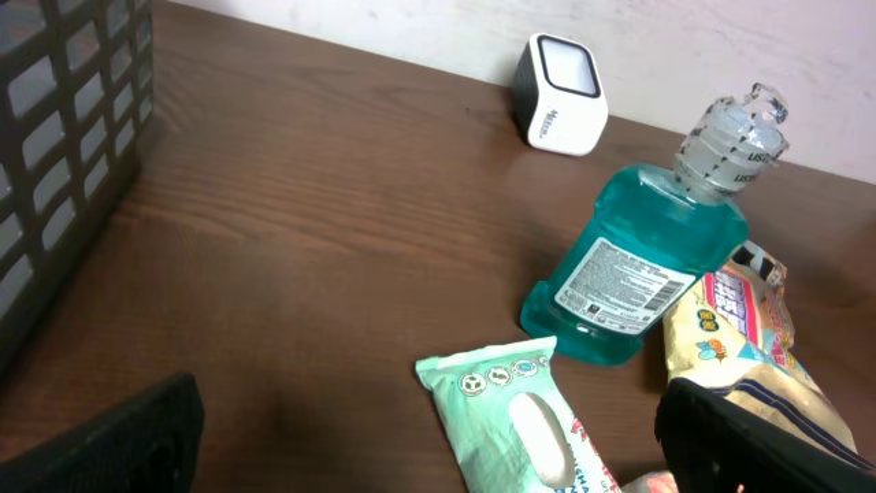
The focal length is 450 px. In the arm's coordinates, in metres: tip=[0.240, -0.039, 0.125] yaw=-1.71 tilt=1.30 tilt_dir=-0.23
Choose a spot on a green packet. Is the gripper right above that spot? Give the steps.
Green packet: at (524, 451)
Going straight down, the gripper lands: below the image
Gap right in the image: about 0.073 m
Gap up in the image: about 0.040 m
Image right, in the arm's axes = (cos(yaw), sin(yaw)) = (cos(-1.71), sin(-1.71)) = (-0.139, -0.990)
Image up, in the arm's axes = (-sin(yaw), cos(yaw)) = (0.990, -0.139)
Move = gap right * image right + gap up * image up = 0.073 * (-0.139, -0.990) + 0.040 * (0.990, -0.139) = (0.029, -0.078) m
Goal = tip + move = (0.240, -0.039) + (0.029, -0.078) = (0.269, -0.117) m
Distance to move = sqrt(0.029^2 + (-0.078)^2) = 0.083 m
Lined up (within 0.02 m)? 0.083 >= 0.02, so no
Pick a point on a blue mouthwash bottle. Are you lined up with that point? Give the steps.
Blue mouthwash bottle: at (664, 233)
Going straight down, the gripper lands: below the image
Gap right in the image: about 0.124 m
Gap up in the image: about 0.122 m
Image right, in the arm's axes = (cos(yaw), sin(yaw)) = (cos(-1.71), sin(-1.71)) = (-0.139, -0.990)
Image up, in the arm's axes = (-sin(yaw), cos(yaw)) = (0.990, -0.139)
Move = gap right * image right + gap up * image up = 0.124 * (-0.139, -0.990) + 0.122 * (0.990, -0.139) = (0.104, -0.140) m
Goal = tip + move = (0.240, -0.039) + (0.104, -0.140) = (0.344, -0.179) m
Distance to move = sqrt(0.104^2 + (-0.140)^2) = 0.174 m
Lined up (within 0.02 m)? 0.174 >= 0.02, so no
